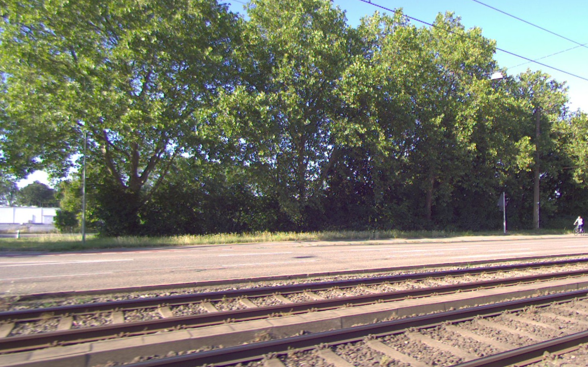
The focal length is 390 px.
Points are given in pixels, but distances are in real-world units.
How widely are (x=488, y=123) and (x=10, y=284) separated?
3013cm

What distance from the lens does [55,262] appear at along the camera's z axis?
12421mm

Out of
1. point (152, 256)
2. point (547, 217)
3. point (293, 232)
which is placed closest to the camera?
point (152, 256)

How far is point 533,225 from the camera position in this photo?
35.1m

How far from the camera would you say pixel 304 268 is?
10.1 meters

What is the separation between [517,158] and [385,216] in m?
11.5

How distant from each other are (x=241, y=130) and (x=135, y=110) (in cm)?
503

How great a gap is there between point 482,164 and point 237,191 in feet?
65.3

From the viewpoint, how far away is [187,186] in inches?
1161

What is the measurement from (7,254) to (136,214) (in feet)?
35.2

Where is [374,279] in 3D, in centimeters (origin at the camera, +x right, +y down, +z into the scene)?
(180, 208, 854)

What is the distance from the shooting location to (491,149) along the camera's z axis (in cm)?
3004

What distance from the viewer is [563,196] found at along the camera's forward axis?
40.8 meters

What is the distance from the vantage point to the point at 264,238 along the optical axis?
22.7m

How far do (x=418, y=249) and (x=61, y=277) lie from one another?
12651 millimetres

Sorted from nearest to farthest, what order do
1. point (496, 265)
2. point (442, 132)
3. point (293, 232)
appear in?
point (496, 265) < point (293, 232) < point (442, 132)

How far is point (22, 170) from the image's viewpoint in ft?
72.1

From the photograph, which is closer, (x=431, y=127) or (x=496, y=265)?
(x=496, y=265)

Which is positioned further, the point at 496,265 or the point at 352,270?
the point at 496,265

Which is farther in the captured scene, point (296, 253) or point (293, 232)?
point (293, 232)

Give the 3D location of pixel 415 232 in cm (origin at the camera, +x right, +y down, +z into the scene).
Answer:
(889, 345, 2788)

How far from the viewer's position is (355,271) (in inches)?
367

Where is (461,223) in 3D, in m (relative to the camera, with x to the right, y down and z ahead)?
(15.44, 3.53, 34.72)
